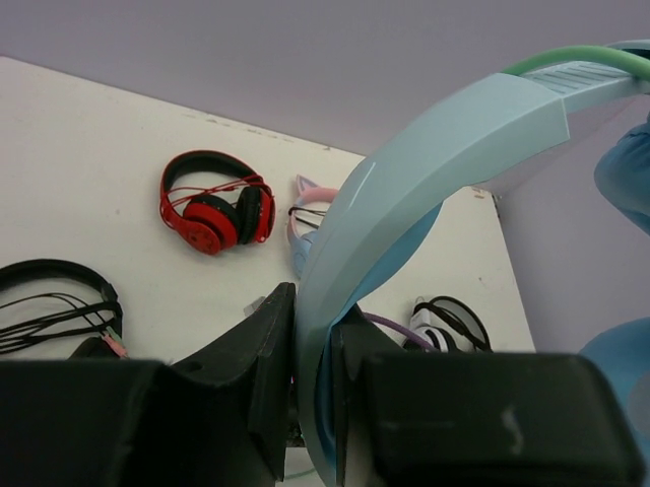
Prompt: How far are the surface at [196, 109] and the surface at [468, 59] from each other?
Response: ~48.0cm

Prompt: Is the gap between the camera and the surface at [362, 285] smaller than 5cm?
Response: No

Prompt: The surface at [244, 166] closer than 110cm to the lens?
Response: Yes

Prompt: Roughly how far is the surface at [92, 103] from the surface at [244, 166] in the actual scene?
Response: ~26.1cm

